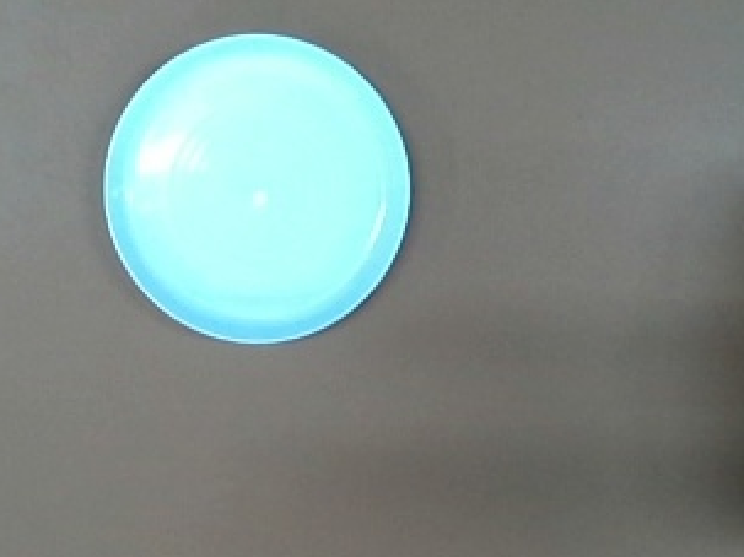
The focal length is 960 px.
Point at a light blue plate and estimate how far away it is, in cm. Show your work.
Location: (259, 190)
Edge pixels: (104, 188), (411, 188)
Span in the image = 411 − 104 = 307 px
True span ≈ 18.7 cm
Distance from the camera = focal length × true span ÷ span in the image = 960 × 18.7 ÷ 307 = 58.5 cm
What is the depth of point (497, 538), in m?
0.631
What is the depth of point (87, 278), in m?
0.599
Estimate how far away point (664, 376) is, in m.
0.619
